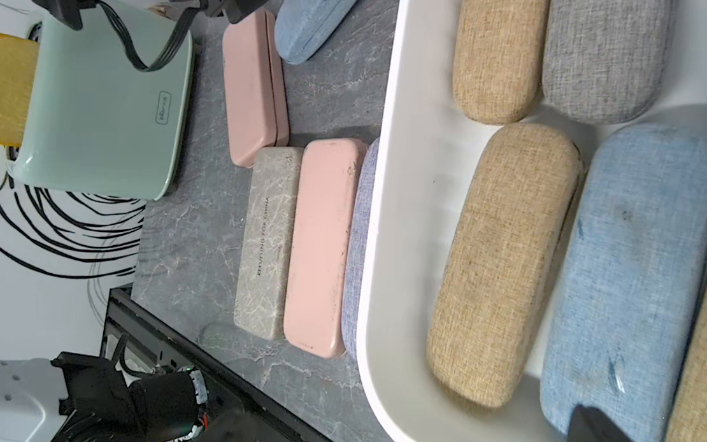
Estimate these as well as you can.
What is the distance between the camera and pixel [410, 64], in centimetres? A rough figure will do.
Approximately 26 cm.
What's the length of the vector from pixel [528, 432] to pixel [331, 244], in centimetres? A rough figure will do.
Approximately 18 cm.
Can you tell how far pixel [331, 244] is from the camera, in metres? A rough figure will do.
Approximately 0.35 m.
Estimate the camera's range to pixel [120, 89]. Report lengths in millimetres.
Approximately 541 mm.
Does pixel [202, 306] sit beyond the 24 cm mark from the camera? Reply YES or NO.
YES.
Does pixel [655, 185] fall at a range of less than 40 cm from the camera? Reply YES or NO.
YES.
